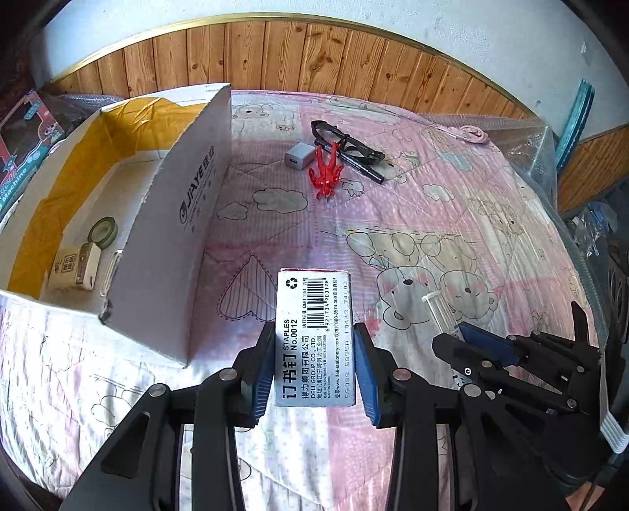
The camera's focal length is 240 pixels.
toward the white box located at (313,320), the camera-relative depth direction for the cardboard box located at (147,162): closer
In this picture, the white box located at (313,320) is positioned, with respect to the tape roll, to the right.
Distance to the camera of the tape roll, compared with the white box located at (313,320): farther.
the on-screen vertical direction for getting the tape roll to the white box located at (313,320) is down
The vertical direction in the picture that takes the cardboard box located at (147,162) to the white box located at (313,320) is down.
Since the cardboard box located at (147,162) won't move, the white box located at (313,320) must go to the left in the image to meet it.
